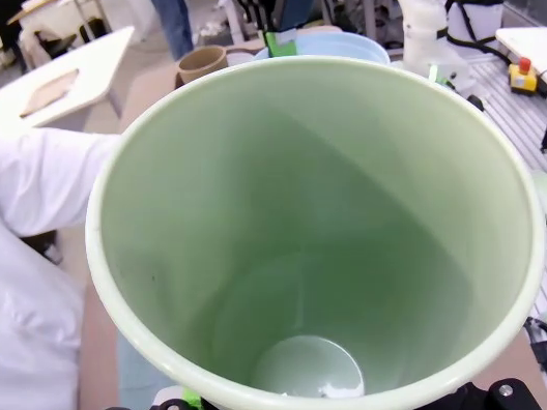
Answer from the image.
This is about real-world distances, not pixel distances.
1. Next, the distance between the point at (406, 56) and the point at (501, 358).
Roughly 78.4 centimeters.
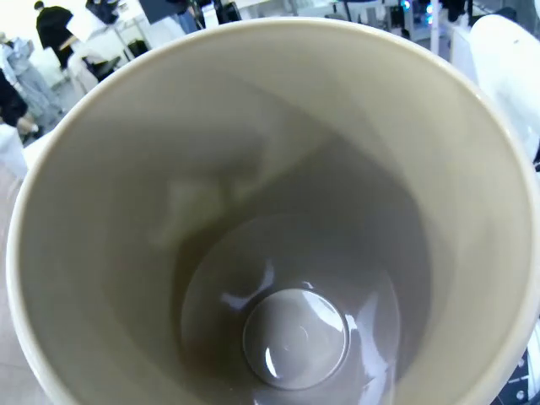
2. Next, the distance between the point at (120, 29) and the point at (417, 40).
Roughly 306.0 centimeters.
